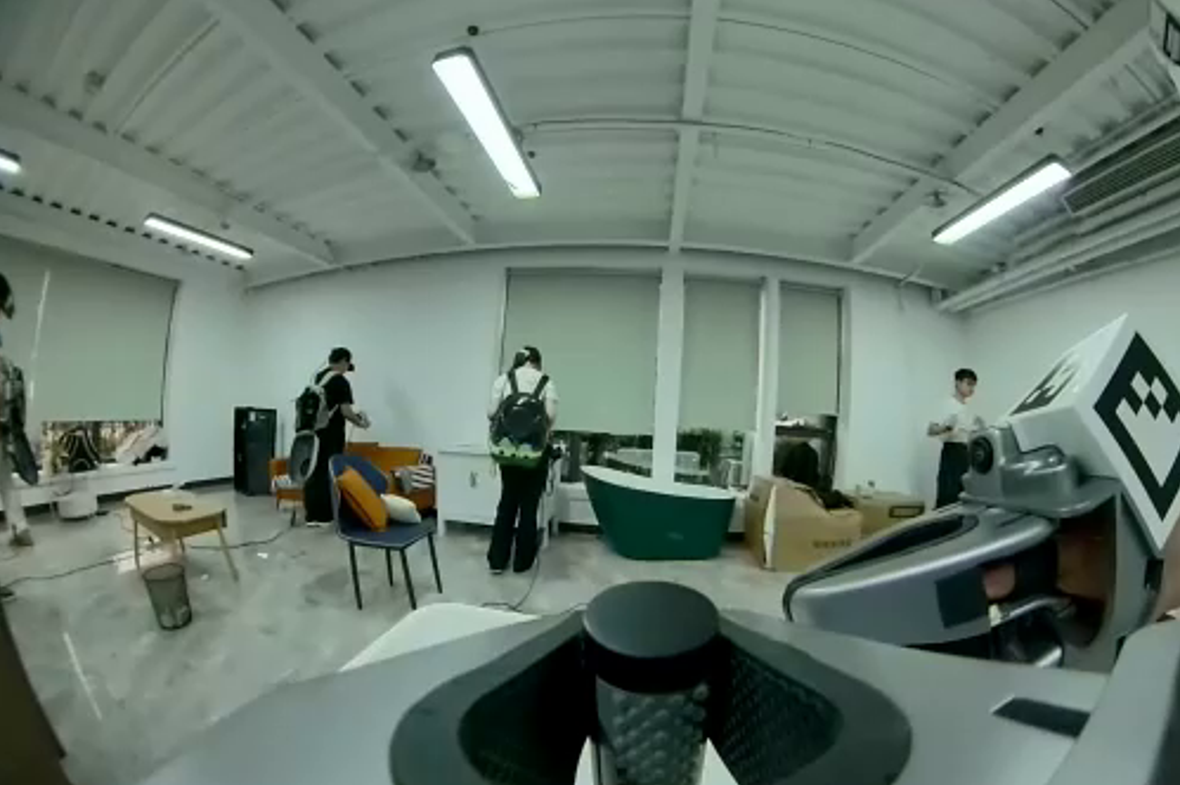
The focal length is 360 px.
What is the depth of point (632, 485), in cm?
258.4
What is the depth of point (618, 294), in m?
3.274
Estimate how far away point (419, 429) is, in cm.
324.3
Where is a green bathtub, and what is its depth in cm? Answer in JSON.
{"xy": [649, 518], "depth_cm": 252.9}
